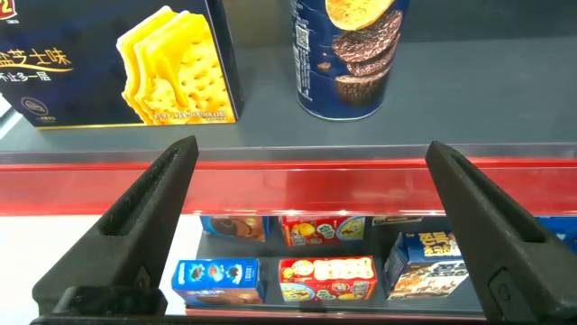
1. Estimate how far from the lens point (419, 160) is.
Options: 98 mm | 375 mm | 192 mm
192 mm
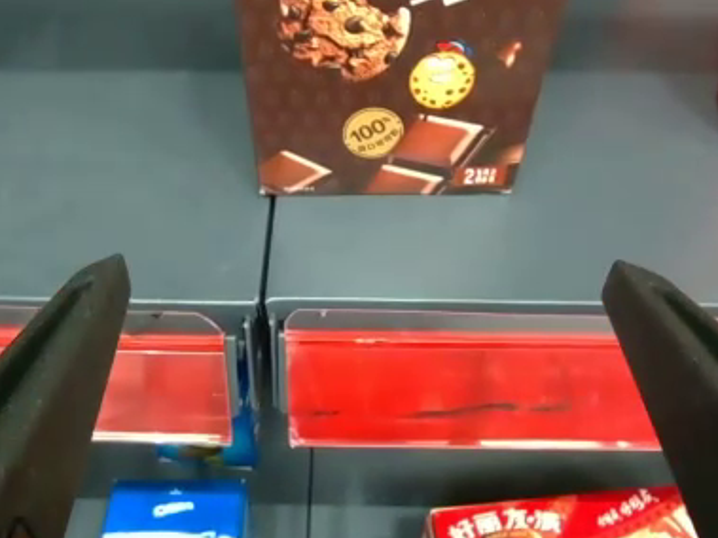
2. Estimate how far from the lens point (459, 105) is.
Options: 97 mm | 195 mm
195 mm
